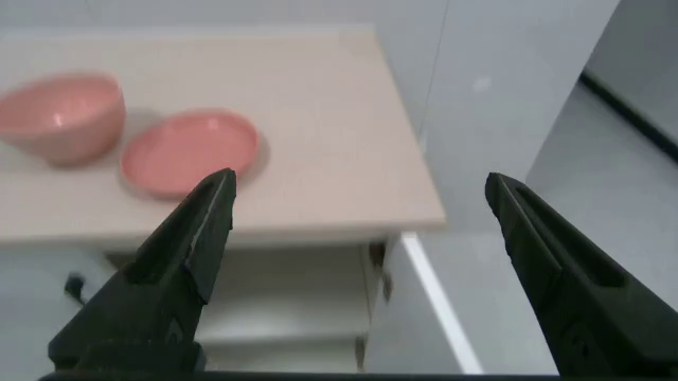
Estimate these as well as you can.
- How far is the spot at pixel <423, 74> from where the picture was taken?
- 917 mm
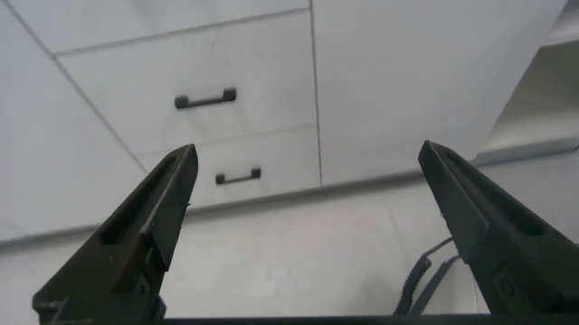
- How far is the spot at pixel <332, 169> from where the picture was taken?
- 702 mm
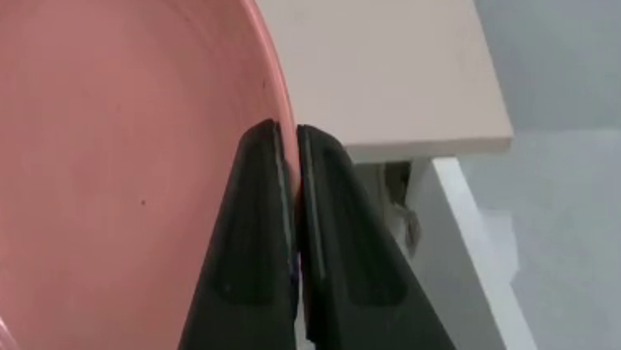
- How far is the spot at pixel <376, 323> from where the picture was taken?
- 80 mm
